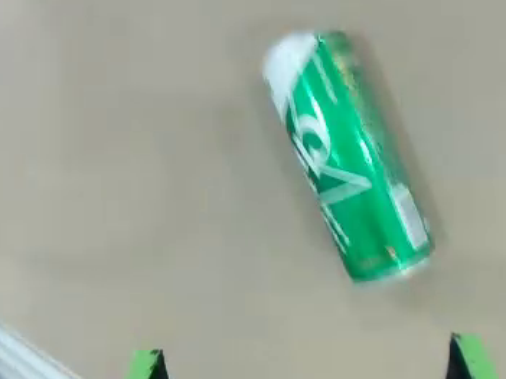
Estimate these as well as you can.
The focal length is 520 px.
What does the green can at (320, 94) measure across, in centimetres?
4.9 centimetres
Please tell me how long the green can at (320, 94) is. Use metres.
0.138 metres
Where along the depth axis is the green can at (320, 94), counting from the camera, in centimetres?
26.5 centimetres
